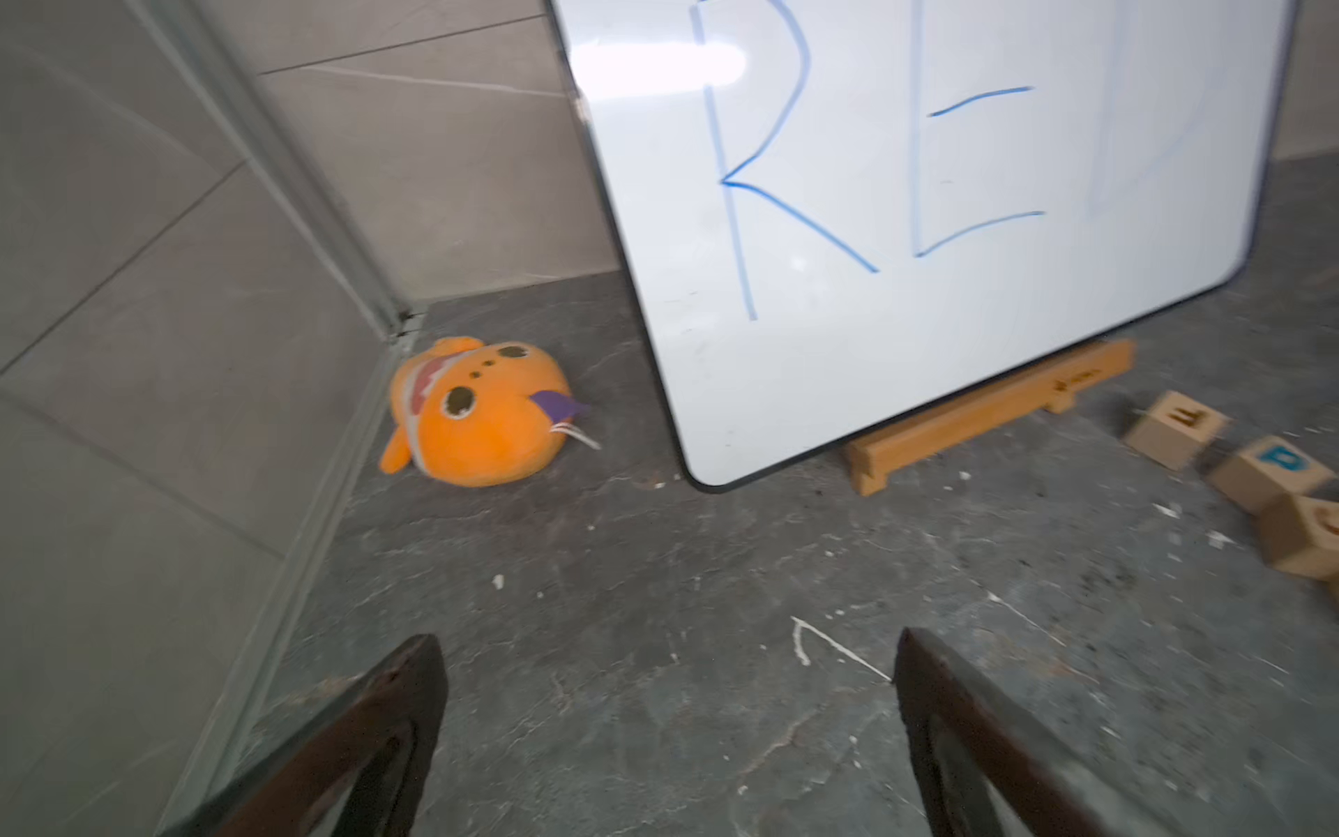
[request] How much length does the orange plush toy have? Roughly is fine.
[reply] 137 mm.
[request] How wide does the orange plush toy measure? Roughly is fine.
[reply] 97 mm.
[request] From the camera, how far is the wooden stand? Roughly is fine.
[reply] 296 mm.
